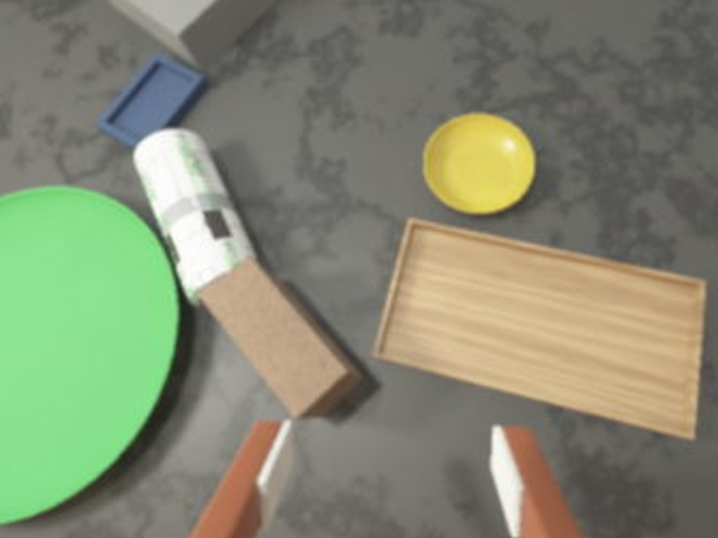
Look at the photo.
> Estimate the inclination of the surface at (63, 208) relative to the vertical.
54 deg
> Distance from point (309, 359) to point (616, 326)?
0.21 m
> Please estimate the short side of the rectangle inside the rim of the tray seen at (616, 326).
0.10 m
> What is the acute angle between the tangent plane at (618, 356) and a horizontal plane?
0 deg
